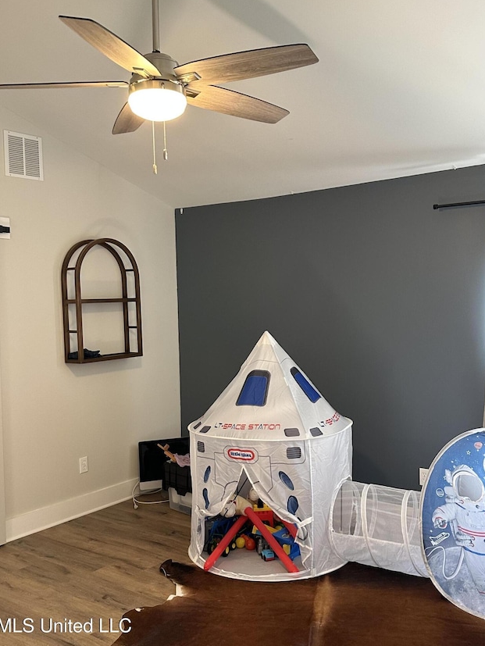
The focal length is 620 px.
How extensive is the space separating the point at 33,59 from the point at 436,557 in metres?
3.02

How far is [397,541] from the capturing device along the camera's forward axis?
3.09m

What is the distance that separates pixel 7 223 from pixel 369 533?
2.75m

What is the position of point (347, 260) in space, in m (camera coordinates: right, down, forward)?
(0.69, -0.41, 4.09)

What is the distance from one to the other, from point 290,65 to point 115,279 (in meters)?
2.76

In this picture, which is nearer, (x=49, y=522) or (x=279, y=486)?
(x=279, y=486)

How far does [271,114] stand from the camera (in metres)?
2.42

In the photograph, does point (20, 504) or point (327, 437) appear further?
point (20, 504)

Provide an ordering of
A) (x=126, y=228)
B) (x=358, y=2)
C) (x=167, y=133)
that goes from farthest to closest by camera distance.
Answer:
(x=126, y=228) → (x=167, y=133) → (x=358, y=2)

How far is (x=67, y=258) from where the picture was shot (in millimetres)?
4074

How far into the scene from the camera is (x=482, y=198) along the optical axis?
3.55 meters

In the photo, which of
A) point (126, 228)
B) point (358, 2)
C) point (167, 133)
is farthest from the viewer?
point (126, 228)

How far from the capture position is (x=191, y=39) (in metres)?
2.78

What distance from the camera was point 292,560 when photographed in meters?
3.39

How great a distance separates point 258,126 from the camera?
3.48 metres

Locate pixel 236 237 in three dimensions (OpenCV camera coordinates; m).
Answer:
(-0.05, -0.64, 4.65)

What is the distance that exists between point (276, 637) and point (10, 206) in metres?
2.84

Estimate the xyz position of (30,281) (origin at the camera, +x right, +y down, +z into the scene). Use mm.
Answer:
(-1340, -262, 3940)

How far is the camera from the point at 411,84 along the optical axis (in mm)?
2849

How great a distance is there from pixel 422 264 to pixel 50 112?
2.43 m

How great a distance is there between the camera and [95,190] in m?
4.34

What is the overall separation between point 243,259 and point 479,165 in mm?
1771

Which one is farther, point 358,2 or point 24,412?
point 24,412
